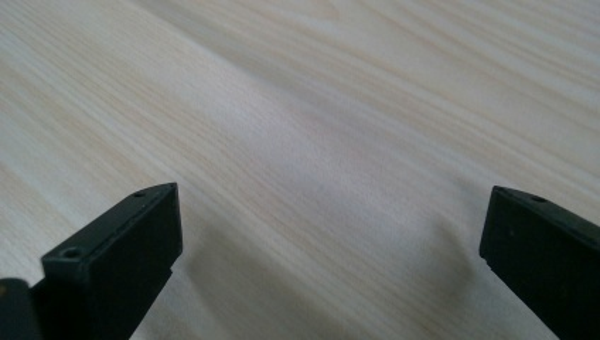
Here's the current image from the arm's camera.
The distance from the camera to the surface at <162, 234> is 0.075 m.
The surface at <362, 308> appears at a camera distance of 0.095 m.
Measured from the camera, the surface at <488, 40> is 0.135 m away.
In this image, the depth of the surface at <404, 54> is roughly 0.131 m.
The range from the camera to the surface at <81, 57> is 0.128 m.
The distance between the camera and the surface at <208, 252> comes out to 0.100 m.
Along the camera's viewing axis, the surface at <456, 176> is 0.111 m out.
